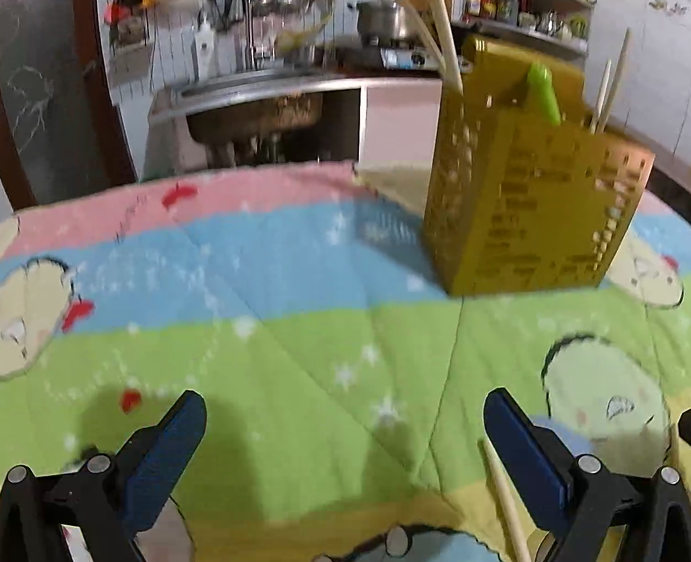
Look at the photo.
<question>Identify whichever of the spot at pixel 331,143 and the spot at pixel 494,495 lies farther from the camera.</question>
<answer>the spot at pixel 331,143</answer>
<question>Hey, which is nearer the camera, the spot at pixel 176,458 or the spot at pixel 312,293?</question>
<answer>the spot at pixel 176,458</answer>
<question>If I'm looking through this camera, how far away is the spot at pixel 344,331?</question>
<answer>19.3 cm</answer>
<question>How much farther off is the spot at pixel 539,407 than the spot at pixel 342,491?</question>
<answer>2.5 cm</answer>
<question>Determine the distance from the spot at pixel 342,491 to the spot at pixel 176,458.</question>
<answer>8.0 cm</answer>
